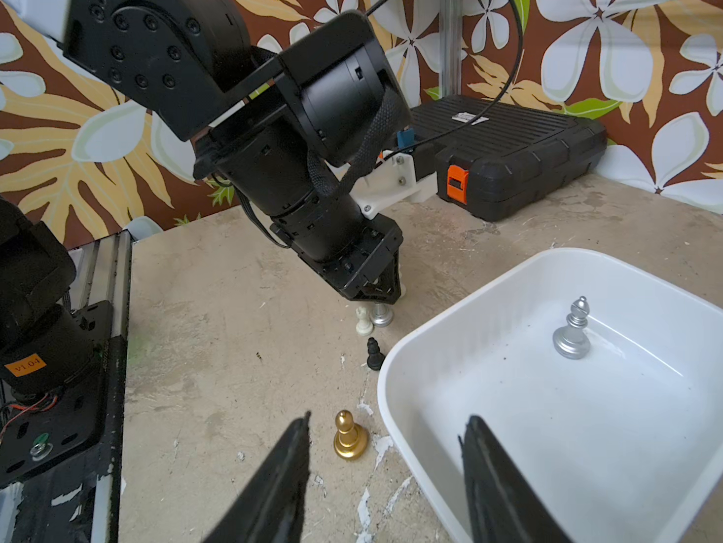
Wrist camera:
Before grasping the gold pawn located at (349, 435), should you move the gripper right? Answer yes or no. No.
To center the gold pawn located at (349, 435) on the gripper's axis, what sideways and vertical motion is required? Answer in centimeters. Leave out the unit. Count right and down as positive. (-2.7, 14.2)
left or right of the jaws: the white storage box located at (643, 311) right
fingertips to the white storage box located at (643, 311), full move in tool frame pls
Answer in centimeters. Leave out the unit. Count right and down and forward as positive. (22.0, 8.6, 17.0)
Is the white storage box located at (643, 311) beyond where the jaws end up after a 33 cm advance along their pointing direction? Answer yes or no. No.
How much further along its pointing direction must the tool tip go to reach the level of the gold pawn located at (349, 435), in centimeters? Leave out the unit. 10.1
